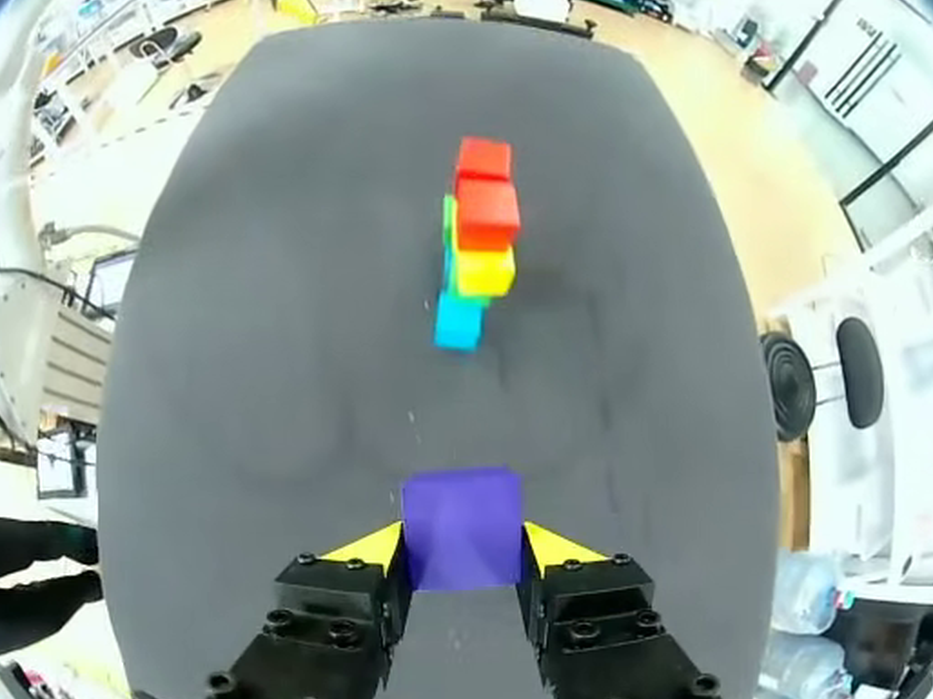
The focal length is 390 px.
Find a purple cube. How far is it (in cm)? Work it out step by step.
Position in the image: (461, 516)
Endpoints: (403, 534), (521, 526)
Span in the image = √((521 - 403)² + (534 - 526)²) = 118 px
True span ≈ 3.4 cm
Depth = focal length · true span / span in the image = 390 · 3.4 / 118 = 11.2 cm
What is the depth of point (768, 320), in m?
1.312
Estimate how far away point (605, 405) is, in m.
0.297
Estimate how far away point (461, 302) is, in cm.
26.2
